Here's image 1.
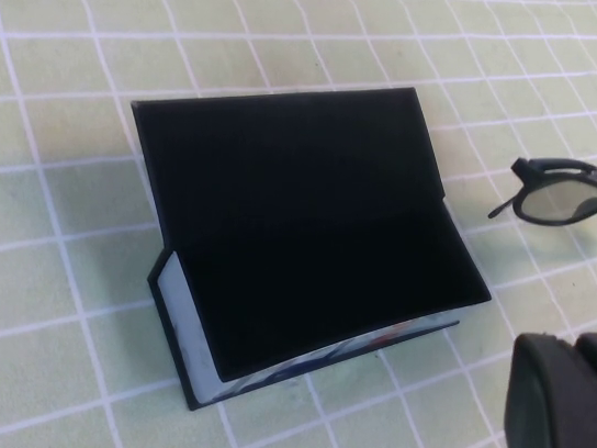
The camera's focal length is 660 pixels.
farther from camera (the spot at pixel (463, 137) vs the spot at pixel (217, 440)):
spot at pixel (463, 137)
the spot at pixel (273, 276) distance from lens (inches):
11.5
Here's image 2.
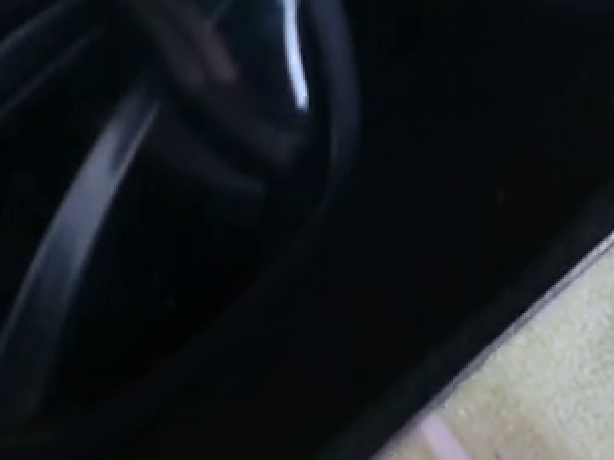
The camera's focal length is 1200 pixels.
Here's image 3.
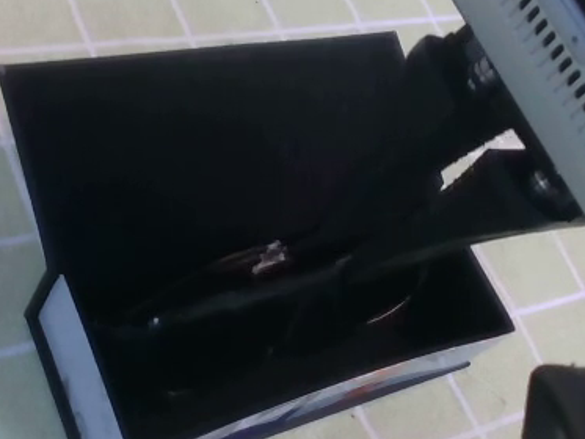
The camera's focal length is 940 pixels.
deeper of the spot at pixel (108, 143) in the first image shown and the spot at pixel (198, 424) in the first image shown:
spot at pixel (108, 143) in the first image shown
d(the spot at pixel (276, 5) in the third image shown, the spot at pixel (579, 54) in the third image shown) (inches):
11.1
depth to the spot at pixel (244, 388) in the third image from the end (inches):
11.7
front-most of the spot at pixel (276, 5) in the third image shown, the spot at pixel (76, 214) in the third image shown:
spot at pixel (76, 214) in the third image shown
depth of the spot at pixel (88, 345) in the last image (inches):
10.9
